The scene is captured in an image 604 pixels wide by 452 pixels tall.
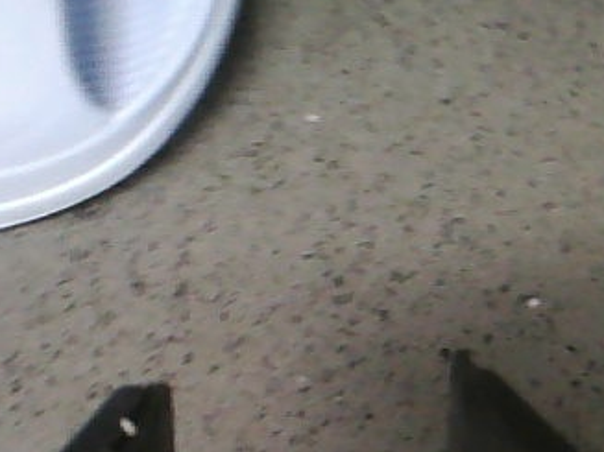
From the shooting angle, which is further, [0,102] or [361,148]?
[361,148]

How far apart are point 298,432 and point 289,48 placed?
11.1cm

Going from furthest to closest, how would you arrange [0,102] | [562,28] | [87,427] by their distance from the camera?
[562,28] → [0,102] → [87,427]

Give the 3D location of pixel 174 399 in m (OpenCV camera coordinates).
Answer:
(-0.032, 0.044, 0.231)

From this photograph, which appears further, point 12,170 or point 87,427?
point 12,170

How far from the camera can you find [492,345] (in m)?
0.233

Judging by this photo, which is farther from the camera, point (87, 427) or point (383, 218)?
point (383, 218)

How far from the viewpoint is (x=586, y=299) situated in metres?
0.237

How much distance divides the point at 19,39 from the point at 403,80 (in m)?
0.106

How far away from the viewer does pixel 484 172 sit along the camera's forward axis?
250mm

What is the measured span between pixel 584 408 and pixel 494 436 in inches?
5.66

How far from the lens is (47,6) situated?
0.741 ft

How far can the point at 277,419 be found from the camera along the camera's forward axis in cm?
22.9

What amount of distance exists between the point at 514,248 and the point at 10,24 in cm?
14.1

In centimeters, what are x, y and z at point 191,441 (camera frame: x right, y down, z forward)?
(-2.8, 5.4, 22.8)

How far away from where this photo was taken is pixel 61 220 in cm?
25.0

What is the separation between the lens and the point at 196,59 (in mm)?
238

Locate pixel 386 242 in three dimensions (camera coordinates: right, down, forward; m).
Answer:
(0.023, 0.004, 0.244)

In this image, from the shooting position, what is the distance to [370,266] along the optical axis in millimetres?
242

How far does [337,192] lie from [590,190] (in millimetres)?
68

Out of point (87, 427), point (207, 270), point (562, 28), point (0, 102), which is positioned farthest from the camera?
point (562, 28)

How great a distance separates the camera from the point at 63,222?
0.250 metres

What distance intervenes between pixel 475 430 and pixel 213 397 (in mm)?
140
